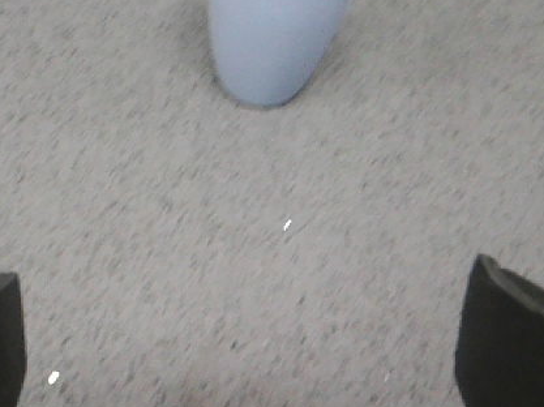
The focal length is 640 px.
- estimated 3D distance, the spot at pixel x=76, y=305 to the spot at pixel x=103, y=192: 0.06 metres.
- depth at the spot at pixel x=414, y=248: 0.35 metres.
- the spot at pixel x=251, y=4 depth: 0.30 metres.
